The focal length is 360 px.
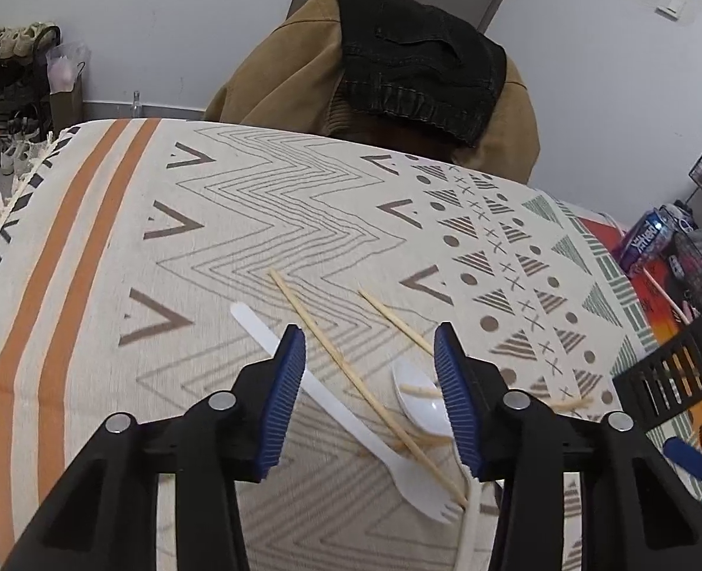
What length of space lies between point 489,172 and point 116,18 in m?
1.527

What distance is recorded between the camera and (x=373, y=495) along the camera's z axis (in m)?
0.175

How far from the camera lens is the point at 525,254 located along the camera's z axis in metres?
0.370

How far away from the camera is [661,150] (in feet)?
2.230

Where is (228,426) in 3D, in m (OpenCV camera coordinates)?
(-0.028, 0.033, 0.075)

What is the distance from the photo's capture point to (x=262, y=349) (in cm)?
20.4

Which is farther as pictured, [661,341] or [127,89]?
[127,89]

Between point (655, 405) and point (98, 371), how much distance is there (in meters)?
0.435

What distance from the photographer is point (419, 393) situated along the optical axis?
0.221 meters

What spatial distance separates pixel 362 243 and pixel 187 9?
4.686ft

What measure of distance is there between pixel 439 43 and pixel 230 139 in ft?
1.092

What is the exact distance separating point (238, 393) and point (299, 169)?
0.271m

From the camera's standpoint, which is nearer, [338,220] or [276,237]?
[276,237]

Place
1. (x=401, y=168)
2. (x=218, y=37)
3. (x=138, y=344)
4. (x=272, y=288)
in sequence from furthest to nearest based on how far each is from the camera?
(x=218, y=37)
(x=401, y=168)
(x=272, y=288)
(x=138, y=344)

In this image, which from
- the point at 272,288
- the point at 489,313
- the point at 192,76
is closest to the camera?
the point at 272,288

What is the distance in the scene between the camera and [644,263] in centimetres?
43.8

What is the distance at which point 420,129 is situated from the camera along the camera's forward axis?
47.7 cm

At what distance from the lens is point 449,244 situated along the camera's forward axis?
33.2 cm

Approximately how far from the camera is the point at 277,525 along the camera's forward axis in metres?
0.150

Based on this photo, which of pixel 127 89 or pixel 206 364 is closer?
pixel 206 364

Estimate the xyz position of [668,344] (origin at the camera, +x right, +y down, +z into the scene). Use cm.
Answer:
(29.5, 6.7, 24.0)

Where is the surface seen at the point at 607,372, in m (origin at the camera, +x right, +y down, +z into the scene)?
(0.258, 0.098, 0.295)

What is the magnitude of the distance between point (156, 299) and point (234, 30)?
4.760 feet
